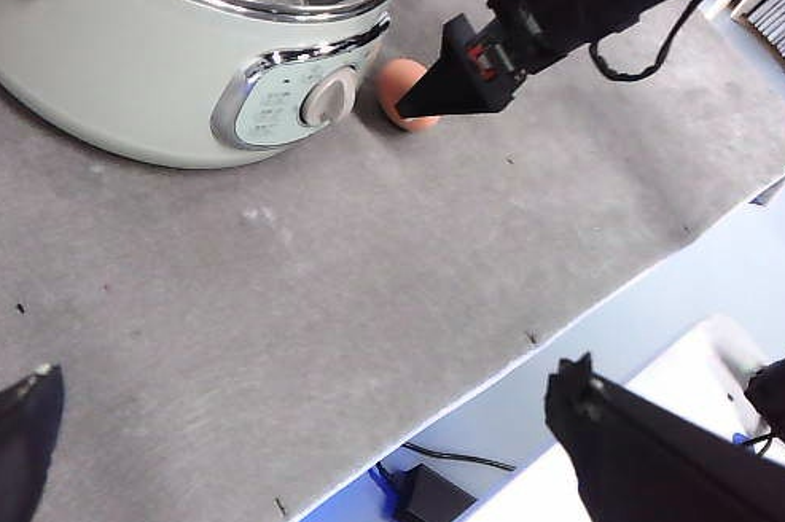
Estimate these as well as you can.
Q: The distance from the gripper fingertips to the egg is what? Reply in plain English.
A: Roughly 43.0 centimeters.
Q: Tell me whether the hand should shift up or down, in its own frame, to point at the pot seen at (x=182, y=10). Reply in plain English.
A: It's up.
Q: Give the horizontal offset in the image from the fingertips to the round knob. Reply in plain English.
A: Roughly 1.0 centimeters right.
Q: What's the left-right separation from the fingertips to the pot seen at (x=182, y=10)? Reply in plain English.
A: 5.6 centimeters left, more or less.
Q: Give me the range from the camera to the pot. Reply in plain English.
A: Roughly 31.9 centimeters.
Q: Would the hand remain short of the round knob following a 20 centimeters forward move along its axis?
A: yes
